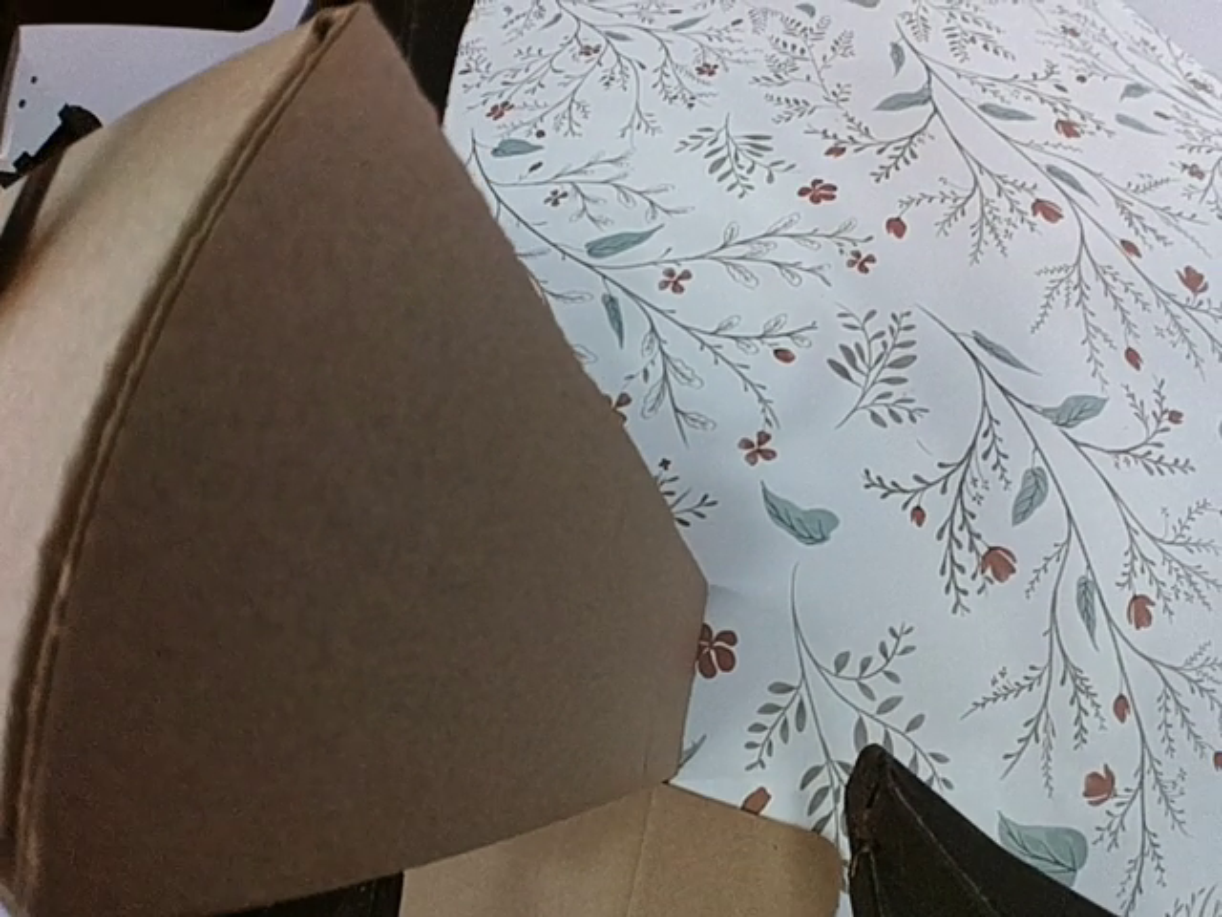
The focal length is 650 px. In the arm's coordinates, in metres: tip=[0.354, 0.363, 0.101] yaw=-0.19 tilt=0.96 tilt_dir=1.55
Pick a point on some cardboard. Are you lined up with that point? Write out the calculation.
Cardboard: at (663, 851)
Spot straight below the gripper: (696, 786)
Gap right in the image ≈ -0.011 m
Gap up in the image ≈ -0.019 m
Image right, in the arm's axes = (cos(yaw), sin(yaw)) = (cos(-0.19), sin(-0.19)) = (0.982, -0.189)
Image up, in the arm's axes = (-sin(yaw), cos(yaw)) = (0.189, 0.982)
Move = gap right * image right + gap up * image up = -0.011 * (0.982, -0.189) + (-0.019) * (0.189, 0.982) = (-0.014, -0.017) m
Target = tip + move = (0.354, 0.363) + (-0.014, -0.017) = (0.340, 0.346) m
Length of the move = sqrt((-0.014)^2 + (-0.017)^2) = 0.022 m
Lined up (within 0.02 m)? 0.022 >= 0.02, so no
